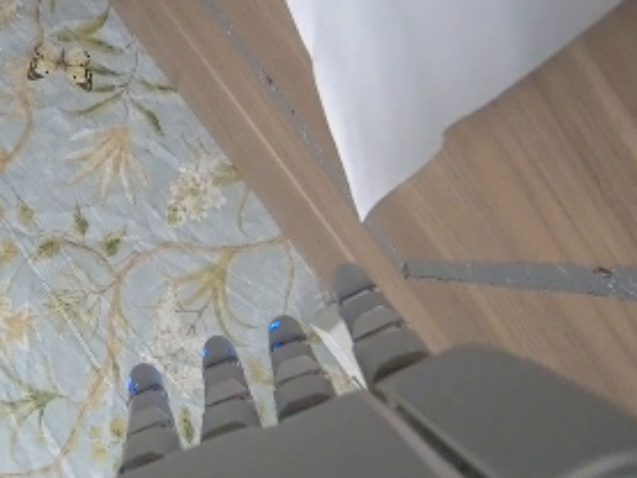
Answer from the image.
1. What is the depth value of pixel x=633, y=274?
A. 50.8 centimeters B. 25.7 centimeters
B. 25.7 centimeters
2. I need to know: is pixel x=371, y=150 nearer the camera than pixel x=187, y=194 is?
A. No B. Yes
B. Yes
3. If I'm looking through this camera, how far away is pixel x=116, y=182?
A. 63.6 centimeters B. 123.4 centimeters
A. 63.6 centimeters
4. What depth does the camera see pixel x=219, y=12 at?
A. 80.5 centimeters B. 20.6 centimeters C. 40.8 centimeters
C. 40.8 centimeters
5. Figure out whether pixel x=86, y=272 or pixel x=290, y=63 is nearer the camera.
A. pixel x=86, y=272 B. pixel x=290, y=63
B. pixel x=290, y=63
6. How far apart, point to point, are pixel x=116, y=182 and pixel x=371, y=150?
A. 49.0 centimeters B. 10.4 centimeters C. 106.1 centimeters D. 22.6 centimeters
A. 49.0 centimeters
